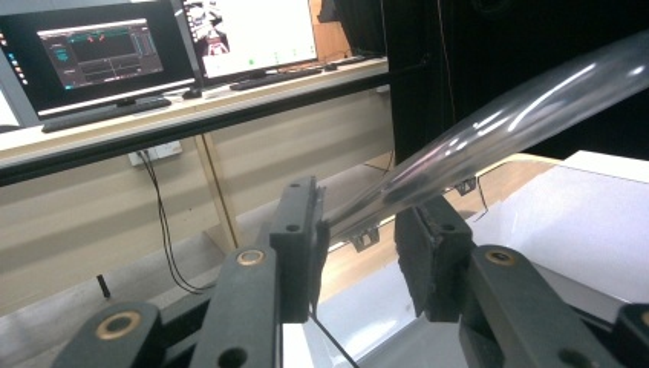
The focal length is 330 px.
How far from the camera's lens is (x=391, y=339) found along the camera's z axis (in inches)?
9.70

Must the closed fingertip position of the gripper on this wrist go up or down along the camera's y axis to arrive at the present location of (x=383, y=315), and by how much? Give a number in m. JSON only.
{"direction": "down", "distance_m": 0.094}

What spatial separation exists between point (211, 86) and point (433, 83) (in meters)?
0.973

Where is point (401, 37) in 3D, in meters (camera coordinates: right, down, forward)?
(0.287, -0.535, 1.209)

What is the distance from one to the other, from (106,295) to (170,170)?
725 millimetres

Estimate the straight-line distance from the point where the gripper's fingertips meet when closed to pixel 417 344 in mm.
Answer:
179

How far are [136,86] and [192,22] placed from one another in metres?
0.358

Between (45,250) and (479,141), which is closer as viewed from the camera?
(479,141)

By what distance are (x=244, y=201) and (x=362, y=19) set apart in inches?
46.51

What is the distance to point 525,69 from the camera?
108.9 cm

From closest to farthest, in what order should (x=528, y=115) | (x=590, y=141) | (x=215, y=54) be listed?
(x=528, y=115)
(x=590, y=141)
(x=215, y=54)

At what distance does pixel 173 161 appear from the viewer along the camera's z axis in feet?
3.951

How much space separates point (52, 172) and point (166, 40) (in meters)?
0.847

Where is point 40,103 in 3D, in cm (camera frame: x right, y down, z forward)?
(-107.0, -30.3, 124.4)

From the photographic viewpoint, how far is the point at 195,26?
1.411m

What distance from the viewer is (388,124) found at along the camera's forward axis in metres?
1.741

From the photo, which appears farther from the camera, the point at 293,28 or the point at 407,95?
the point at 293,28

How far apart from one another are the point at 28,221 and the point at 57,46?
0.658 metres

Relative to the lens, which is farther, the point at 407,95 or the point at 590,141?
the point at 407,95

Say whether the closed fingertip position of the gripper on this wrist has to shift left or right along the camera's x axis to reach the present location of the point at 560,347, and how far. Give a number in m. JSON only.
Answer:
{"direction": "right", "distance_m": 0.025}

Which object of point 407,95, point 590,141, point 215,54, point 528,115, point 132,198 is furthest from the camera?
point 215,54

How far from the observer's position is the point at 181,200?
125.9 cm

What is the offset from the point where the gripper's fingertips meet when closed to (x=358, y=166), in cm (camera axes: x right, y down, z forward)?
(18.1, -10.1, 168.6)

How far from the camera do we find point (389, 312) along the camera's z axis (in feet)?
0.841

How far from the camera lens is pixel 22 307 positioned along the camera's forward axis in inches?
42.28

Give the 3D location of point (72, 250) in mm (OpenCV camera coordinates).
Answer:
(-843, 225, 1105)

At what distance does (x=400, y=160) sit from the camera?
141.5 centimetres
